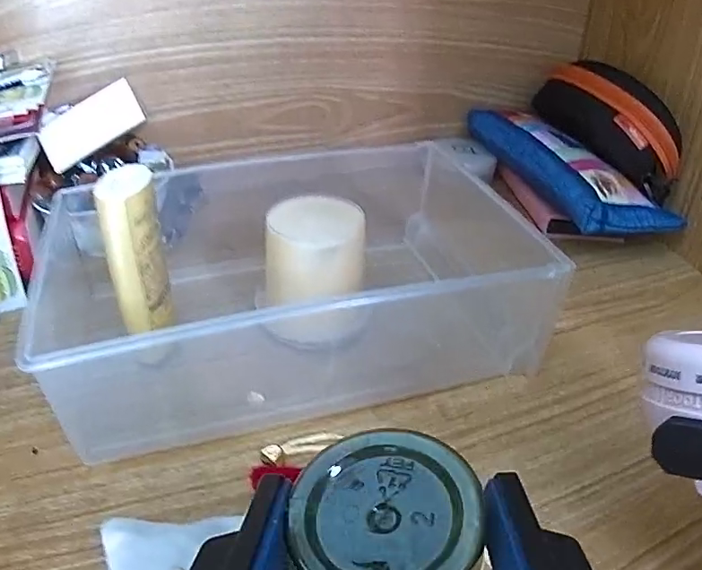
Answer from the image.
[INFO] range to pixel [425, 332]: 10.0 inches.
[INFO] range to pixel [50, 18]: 13.3 inches.
[INFO] range to pixel [185, 304]: 13.3 inches.
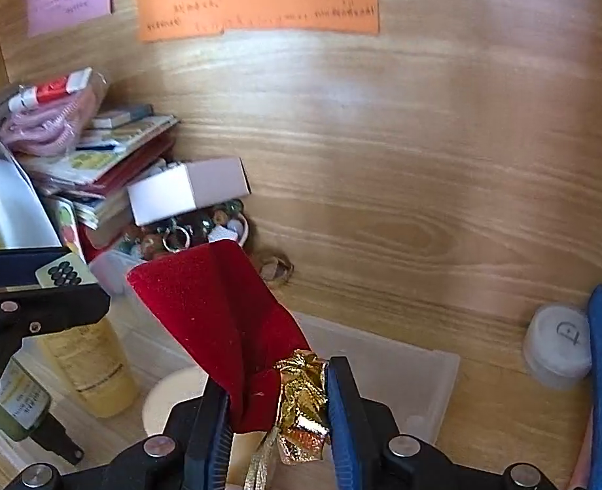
[INFO] range to pixel [183, 25]: 11.3 inches.
[INFO] range to pixel [82, 33]: 12.7 inches.
[INFO] range to pixel [143, 180]: 12.7 inches.
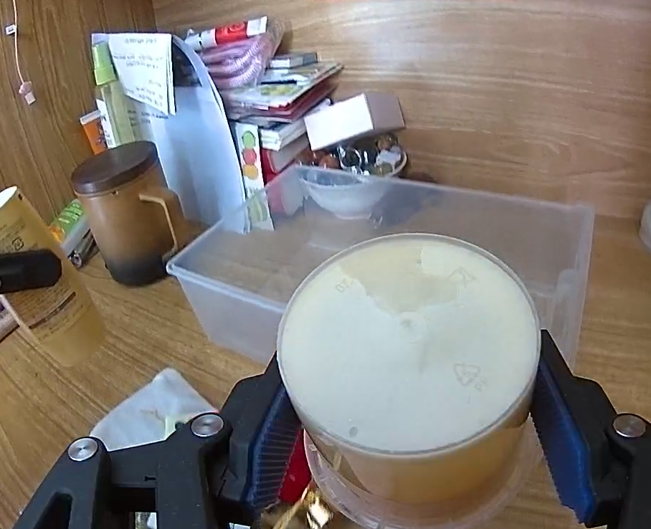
[INFO] range to pixel [233, 68]: 15.4 inches.
[INFO] range to pixel [356, 89]: 17.5 inches.
[INFO] range to pixel [184, 360]: 12.7 inches.
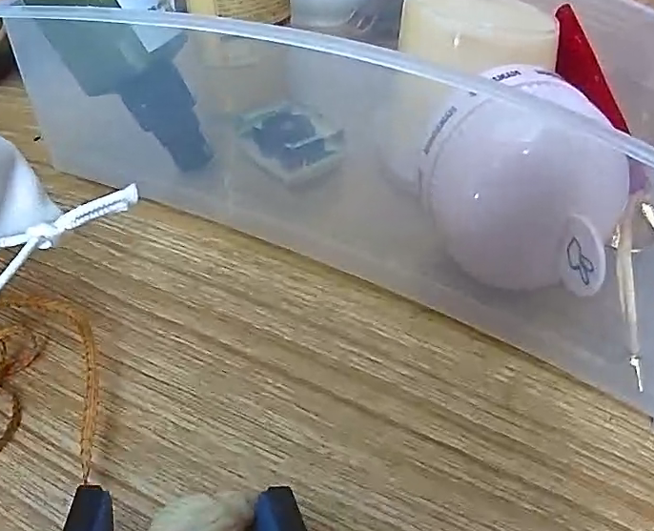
[INFO] range to pixel [612, 399]: 6.2 inches.
[INFO] range to pixel [644, 137]: 9.8 inches.
[INFO] range to pixel [446, 144]: 5.3 inches.
